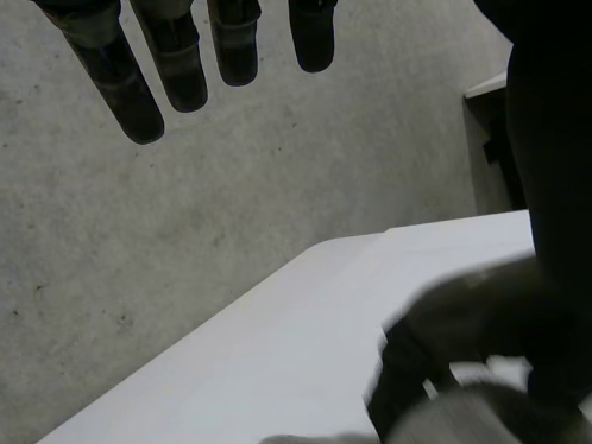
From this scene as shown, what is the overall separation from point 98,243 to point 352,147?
0.656 metres

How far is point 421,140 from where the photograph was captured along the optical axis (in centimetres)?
139.0

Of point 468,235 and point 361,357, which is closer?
point 361,357

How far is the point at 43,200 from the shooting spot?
2.048 ft

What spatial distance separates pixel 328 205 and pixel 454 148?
731mm

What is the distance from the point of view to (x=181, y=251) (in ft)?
2.486

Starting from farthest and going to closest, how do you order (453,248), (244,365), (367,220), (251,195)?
(367,220) → (251,195) → (453,248) → (244,365)

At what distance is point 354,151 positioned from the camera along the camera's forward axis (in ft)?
3.732

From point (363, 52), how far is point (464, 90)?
635 mm

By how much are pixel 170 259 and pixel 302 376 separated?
35.2 cm

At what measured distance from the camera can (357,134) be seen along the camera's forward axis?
1154 millimetres

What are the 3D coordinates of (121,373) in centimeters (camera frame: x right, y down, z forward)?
(-24.5, 21.4, 66.2)

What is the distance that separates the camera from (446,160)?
59.29 inches

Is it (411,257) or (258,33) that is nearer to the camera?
(411,257)

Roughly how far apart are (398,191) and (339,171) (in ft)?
0.842

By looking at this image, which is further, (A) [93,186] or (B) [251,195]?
(B) [251,195]

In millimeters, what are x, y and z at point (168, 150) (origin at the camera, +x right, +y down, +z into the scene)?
(-203, -114, 767)

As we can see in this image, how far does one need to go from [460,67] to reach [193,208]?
50.61 inches

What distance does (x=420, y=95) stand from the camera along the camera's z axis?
1421 mm

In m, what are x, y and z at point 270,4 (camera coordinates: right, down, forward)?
(-0.051, -0.446, 0.981)

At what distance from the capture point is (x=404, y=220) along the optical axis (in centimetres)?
126.9

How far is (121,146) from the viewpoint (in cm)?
71.2

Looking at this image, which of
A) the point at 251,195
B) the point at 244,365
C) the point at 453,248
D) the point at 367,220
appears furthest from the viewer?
the point at 367,220
